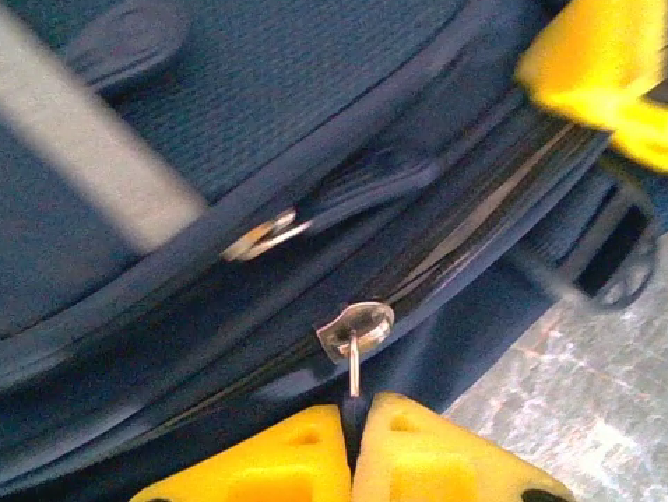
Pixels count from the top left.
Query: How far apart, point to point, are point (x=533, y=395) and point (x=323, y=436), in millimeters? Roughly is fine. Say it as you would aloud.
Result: one hundred seven millimetres
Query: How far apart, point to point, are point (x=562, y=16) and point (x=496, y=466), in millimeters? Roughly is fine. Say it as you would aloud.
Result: ninety-seven millimetres
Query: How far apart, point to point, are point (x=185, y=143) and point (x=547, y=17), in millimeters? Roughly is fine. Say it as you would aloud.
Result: ninety-four millimetres
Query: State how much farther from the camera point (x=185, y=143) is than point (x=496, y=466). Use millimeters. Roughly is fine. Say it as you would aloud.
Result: twenty-three millimetres
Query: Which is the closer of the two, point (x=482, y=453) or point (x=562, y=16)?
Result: point (x=482, y=453)
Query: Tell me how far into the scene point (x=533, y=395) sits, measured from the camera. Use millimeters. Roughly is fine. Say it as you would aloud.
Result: one hundred sixty-five millimetres
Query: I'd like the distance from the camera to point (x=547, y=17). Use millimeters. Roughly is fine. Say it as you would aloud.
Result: one hundred twenty-nine millimetres
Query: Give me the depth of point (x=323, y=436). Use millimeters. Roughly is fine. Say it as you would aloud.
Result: seventy-nine millimetres
